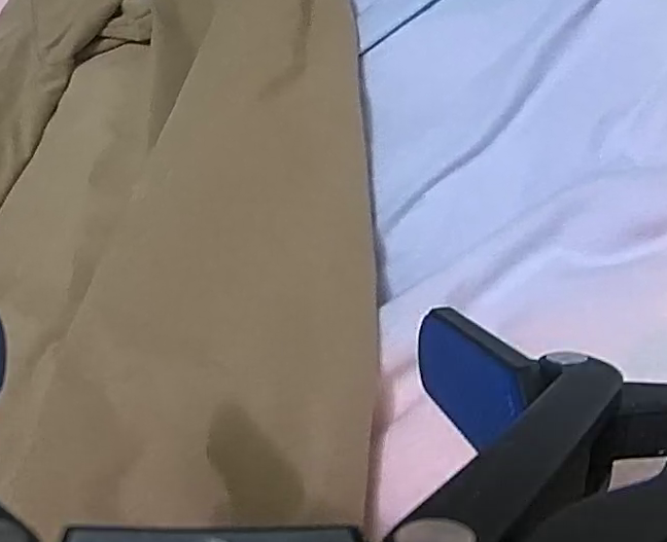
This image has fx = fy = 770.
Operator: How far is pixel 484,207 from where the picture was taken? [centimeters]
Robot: 25.0 centimeters
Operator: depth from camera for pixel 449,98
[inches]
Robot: 11.1 inches
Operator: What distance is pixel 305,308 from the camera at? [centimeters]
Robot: 24.3 centimeters
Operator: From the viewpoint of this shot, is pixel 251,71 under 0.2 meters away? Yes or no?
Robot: no
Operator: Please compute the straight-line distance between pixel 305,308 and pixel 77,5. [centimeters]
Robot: 28.4 centimeters
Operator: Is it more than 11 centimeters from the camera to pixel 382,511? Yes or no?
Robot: yes
